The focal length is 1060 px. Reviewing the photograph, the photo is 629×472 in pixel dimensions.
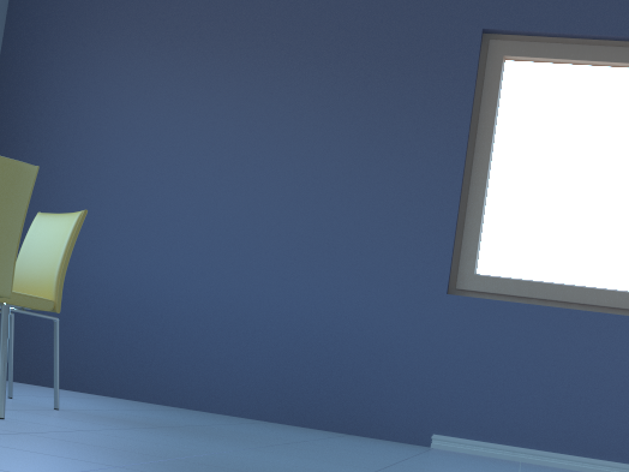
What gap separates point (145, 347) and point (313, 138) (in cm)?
132

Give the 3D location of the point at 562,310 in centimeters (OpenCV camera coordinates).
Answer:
(112, 34, 487)

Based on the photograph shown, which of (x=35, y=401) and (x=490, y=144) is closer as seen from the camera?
(x=35, y=401)

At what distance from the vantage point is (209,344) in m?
5.16

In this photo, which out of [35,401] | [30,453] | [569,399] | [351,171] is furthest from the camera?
[351,171]

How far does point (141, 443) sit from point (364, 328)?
2416 millimetres

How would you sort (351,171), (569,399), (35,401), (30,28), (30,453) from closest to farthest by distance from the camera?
1. (30,453)
2. (35,401)
3. (569,399)
4. (351,171)
5. (30,28)

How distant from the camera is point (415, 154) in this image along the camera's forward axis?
5116mm

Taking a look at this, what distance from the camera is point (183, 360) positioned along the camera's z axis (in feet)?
17.0

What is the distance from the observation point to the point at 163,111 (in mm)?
5398

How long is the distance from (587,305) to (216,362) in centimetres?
175

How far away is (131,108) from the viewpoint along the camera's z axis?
5.44 meters

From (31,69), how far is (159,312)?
1483mm

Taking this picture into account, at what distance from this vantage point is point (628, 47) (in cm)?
505

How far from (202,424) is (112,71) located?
2237 mm

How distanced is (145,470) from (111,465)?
0.23ft

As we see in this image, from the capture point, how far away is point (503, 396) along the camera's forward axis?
15.9ft

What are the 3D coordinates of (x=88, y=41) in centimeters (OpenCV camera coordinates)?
(-117, -101, 554)

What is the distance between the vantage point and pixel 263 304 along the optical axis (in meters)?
5.14

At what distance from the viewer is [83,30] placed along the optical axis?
5.56 metres

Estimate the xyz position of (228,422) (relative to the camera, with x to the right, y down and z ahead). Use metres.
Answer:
(-0.37, 0.79, 4.49)

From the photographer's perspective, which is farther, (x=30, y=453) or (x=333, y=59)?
(x=333, y=59)

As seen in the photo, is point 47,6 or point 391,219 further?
point 47,6
